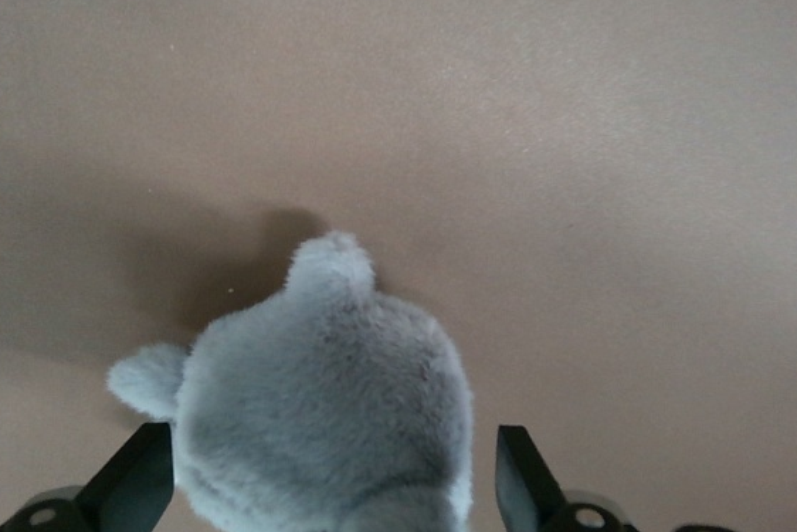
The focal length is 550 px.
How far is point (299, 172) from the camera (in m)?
0.18
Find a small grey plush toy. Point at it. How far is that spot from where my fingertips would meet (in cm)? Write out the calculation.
Where the fingertips would meet: at (334, 456), depth: about 16.4 cm
Small grey plush toy: at (318, 405), depth: about 14.4 cm
Ahead = object depth - fingertip depth = 14.4 - 16.4 = -2.0 cm
Right of the fingertips: about -0.3 cm
Down from the fingertips: about -2.1 cm
Distance = sqrt(ahead^2 + right^2 + down^2) = sqrt((-2.0)^2 + (-0.3)^2 + (-2.1)^2) = 2.9 cm
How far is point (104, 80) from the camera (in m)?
0.16
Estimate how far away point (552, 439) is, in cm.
23.3
